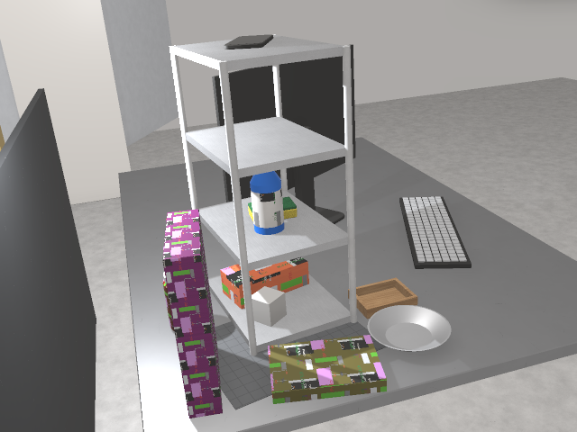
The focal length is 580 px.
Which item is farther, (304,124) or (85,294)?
(85,294)

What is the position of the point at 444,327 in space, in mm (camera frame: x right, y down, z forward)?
(298, 213, 1113)

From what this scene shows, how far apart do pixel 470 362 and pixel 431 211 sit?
66.1cm

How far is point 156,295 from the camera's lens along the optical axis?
133.7 cm

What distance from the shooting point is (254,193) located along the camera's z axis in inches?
43.96

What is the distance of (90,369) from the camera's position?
77.38 inches

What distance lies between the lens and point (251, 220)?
121.7 cm

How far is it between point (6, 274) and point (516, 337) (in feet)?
3.126

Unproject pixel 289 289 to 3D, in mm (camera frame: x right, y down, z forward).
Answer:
(3, 162, 1280)

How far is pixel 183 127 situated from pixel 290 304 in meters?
0.436

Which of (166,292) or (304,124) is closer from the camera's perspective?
(166,292)

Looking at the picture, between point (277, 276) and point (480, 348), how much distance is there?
0.433 m

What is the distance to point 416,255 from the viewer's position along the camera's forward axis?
140.8cm

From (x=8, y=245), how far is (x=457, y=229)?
108.5 cm

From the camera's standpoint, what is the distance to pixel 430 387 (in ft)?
3.305

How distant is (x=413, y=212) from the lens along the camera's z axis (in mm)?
1641

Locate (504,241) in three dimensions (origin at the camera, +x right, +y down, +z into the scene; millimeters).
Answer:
(548, 65, 1475)

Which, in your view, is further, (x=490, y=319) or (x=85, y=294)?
(x=85, y=294)

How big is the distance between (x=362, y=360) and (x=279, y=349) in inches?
6.13

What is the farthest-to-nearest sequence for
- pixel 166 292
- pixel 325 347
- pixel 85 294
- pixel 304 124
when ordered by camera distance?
pixel 85 294, pixel 304 124, pixel 166 292, pixel 325 347

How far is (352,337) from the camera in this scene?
1.093m

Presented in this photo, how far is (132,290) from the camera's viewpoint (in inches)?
53.87

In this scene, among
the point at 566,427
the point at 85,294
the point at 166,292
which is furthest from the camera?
the point at 85,294
